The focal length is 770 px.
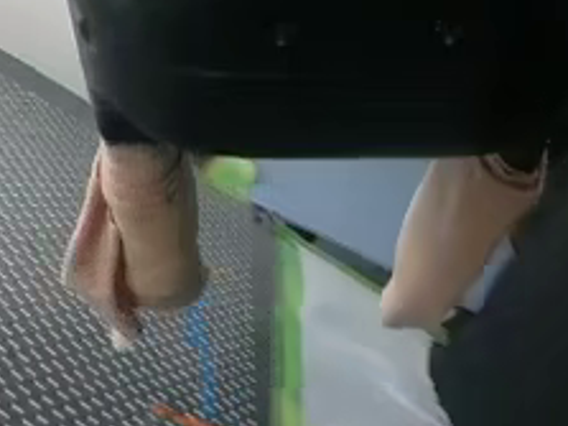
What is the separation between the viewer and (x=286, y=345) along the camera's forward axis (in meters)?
0.873

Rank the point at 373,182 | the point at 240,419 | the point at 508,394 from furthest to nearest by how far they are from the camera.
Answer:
the point at 373,182 > the point at 508,394 > the point at 240,419

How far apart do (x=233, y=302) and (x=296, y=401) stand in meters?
0.134

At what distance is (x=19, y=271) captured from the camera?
67.8 cm

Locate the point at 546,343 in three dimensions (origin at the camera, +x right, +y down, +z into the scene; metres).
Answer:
(0.334, 0.166, 0.999)

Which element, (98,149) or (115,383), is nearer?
(115,383)

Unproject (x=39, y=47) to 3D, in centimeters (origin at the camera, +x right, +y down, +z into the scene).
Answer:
(-33.1, -22.4, 104.3)

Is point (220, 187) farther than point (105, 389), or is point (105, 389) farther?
point (220, 187)

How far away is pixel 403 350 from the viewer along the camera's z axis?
1.070m

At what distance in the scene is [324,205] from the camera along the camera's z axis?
1189 mm

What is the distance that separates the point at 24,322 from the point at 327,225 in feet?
1.946

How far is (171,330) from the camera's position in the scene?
75.7cm

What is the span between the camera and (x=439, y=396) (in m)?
1.086

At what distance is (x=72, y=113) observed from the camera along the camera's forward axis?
957 mm

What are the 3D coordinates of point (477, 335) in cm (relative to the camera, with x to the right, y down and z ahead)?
(27.1, 17.2, 109.4)

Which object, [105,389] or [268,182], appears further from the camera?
[268,182]

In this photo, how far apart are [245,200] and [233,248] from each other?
0.145m

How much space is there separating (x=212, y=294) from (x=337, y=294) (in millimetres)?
255

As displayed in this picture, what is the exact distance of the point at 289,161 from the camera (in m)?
1.218

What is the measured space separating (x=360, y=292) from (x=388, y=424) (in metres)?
0.256

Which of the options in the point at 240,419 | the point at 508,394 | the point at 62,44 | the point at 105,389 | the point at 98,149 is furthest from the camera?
the point at 62,44

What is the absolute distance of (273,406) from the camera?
772mm

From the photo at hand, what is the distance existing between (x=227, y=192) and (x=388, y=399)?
35.3 centimetres
